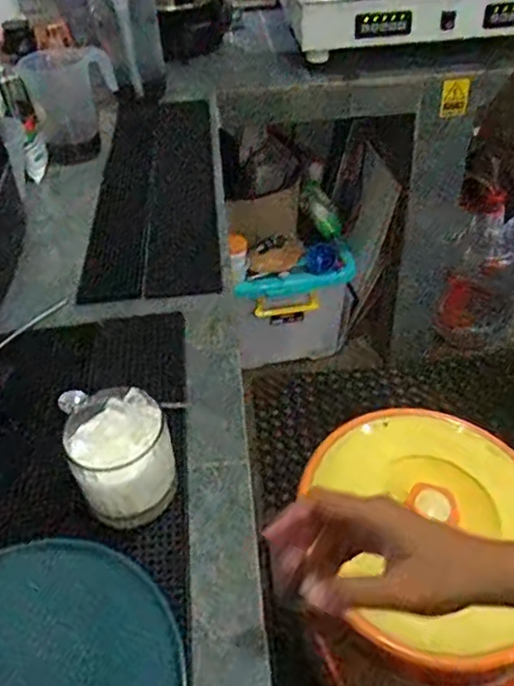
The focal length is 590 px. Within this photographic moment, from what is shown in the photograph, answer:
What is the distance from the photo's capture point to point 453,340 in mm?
1921

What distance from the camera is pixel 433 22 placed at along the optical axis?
1.233 m

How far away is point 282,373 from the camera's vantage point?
6.180ft

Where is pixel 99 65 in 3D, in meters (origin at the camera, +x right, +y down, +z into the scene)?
(-0.287, -0.502, 1.029)

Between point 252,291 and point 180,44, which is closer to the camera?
point 180,44

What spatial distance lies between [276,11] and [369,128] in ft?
1.686

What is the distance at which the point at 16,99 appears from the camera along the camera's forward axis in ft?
3.221

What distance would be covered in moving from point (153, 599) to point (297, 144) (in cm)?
138.2

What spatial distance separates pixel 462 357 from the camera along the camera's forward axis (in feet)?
6.221

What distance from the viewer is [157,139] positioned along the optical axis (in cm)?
103.9

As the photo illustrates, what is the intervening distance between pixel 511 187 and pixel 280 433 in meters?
0.985

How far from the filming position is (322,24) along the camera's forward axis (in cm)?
129.0

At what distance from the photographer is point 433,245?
1699 millimetres

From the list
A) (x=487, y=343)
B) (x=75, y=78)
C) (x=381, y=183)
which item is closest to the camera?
(x=75, y=78)

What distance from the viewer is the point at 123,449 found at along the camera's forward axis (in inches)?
19.95

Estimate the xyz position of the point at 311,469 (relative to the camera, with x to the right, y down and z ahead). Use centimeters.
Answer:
(7.1, 16.2, 79.7)

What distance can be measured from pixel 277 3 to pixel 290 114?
38.6 centimetres

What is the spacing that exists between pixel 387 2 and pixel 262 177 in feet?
2.121

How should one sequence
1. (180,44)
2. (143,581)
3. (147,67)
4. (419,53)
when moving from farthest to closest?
(180,44), (419,53), (147,67), (143,581)

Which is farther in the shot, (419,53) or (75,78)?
(419,53)

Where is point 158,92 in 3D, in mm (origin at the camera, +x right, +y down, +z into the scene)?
(-202, -513, 1168)

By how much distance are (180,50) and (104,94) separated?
0.471 m

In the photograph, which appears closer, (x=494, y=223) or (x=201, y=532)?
(x=201, y=532)
